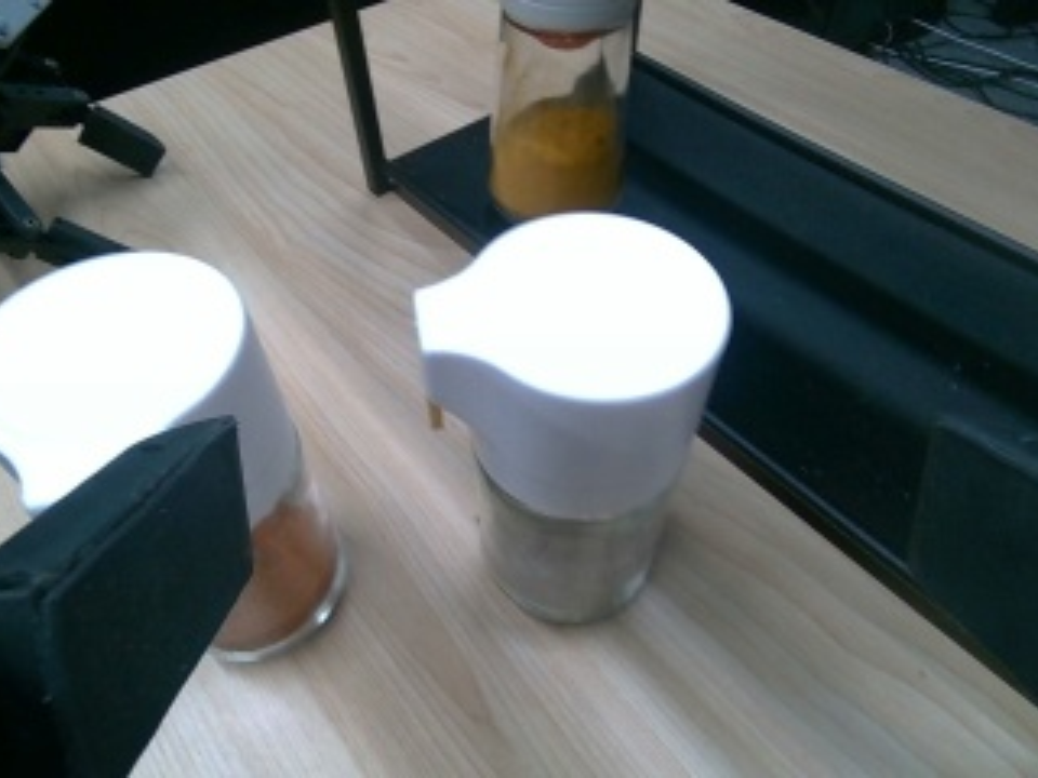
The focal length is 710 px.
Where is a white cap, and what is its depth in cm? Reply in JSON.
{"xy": [572, 332], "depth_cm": 14.9}
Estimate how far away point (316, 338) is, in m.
0.327
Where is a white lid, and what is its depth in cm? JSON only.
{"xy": [95, 364], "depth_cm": 14.6}
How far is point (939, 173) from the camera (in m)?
0.405
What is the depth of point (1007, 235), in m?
0.370
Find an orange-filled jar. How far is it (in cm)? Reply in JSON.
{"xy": [562, 37], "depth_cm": 27.0}
